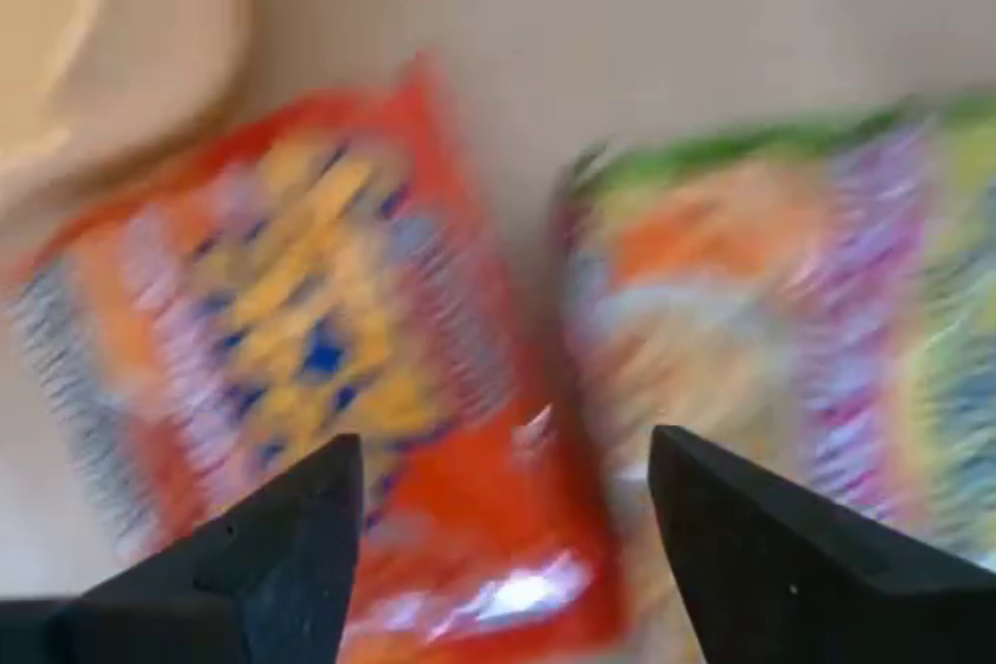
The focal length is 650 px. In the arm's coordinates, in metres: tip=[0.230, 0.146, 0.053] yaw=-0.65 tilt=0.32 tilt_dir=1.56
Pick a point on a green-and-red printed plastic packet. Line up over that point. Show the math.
Green-and-red printed plastic packet: pixel (847, 374)
Where the gripper would land: (527, 420)
Gap right in the picture ≈ 0.064 m
Gap up in the picture ≈ 0.011 m
Picture right, in the arm's axes = (cos(yaw), sin(yaw)) = (cos(-0.65), sin(-0.65)) = (0.796, -0.605)
Picture up, in the arm's axes = (-sin(yaw), cos(yaw)) = (0.605, 0.796)
Move = gap right × picture right + gap up × picture up = 0.064 × (0.796, -0.605) + 0.011 × (0.605, 0.796) = (0.058, -0.030) m
Goal = tip + move = (0.230, 0.146) + (0.058, -0.030) = (0.288, 0.116) m
Distance to move = √(0.058² + (-0.030)²) = 0.065 m
Lined up already (within 0.02 m)? 0.065 ≥ 0.02, so no
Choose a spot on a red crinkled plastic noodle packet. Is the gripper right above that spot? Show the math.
Red crinkled plastic noodle packet: pixel (329, 374)
Where the gripper would land: (527, 420)
Gap right in the picture ≈ -0.044 m
Gap up in the picture ≈ 0.010 m
Picture right, in the arm's axes = (cos(yaw), sin(yaw)) = (cos(-0.65), sin(-0.65)) = (0.796, -0.605)
Picture up, in the arm's axes = (-sin(yaw), cos(yaw)) = (0.605, 0.796)
Move = gap right × picture right + gap up × picture up = -0.044 × (0.796, -0.605) + 0.010 × (0.605, 0.796) = (-0.029, 0.035) m
Goal = tip + move = (0.230, 0.146) + (-0.029, 0.035) = (0.201, 0.181) m
Distance to move = √((-0.029)² + 0.035²) = 0.045 m
Lined up (within 0.02 m)? 0.045 ≥ 0.02, so no
